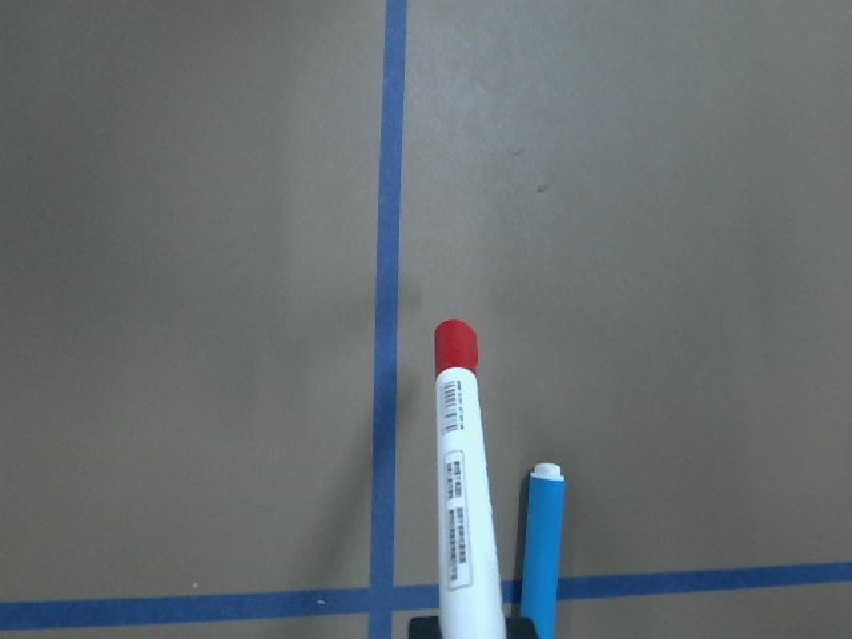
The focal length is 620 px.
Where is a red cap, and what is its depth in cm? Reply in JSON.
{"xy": [457, 349], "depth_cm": 22.1}
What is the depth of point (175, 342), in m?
0.250
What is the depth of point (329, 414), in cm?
26.2
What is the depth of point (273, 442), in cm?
25.5
